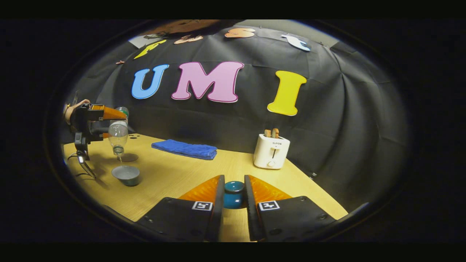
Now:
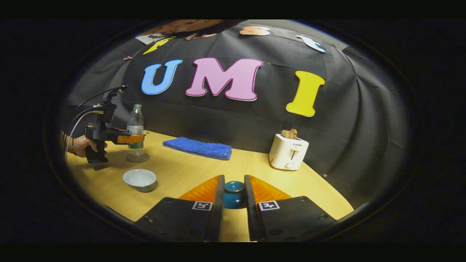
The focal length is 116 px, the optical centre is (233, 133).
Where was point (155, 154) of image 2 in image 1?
[144, 155]
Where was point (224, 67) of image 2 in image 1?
[207, 71]
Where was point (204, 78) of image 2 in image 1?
[188, 81]
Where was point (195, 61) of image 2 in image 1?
[180, 66]
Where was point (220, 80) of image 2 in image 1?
[202, 84]
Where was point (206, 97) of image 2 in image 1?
[190, 100]
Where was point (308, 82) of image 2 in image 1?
[289, 81]
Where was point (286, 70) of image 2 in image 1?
[267, 70]
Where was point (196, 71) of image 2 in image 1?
[181, 76]
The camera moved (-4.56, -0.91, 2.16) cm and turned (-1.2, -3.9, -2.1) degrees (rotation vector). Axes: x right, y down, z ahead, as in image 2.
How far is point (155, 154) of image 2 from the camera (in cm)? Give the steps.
In image 1: (144, 155)
Lens distortion: too large to triangulate
Depth ≈ 39.0 cm
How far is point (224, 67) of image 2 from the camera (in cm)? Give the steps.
In image 1: (207, 71)
Lens distortion: too large to triangulate
Depth ≈ 55.1 cm
